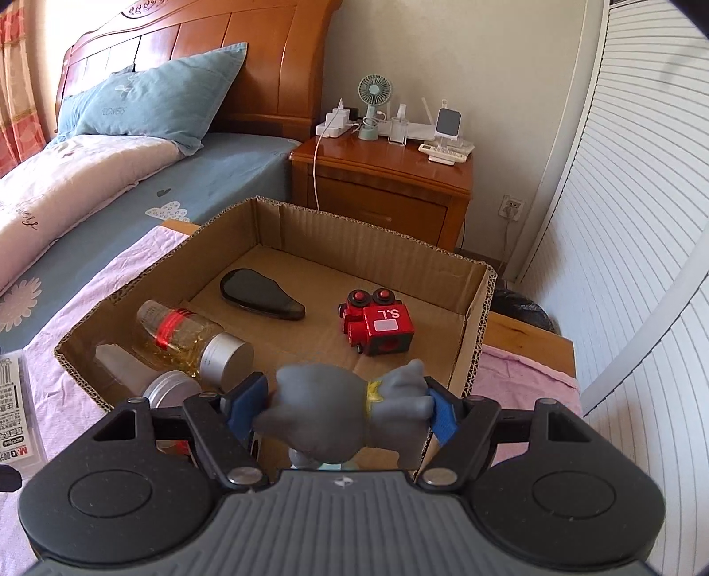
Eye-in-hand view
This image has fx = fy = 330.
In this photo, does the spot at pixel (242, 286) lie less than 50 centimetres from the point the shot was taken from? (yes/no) yes
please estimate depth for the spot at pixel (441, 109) about 76.3 centimetres
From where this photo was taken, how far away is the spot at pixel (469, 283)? about 28.2 centimetres
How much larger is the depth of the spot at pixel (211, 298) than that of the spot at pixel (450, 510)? about 25.1 centimetres
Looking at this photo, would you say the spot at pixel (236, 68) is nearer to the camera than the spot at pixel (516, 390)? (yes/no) no
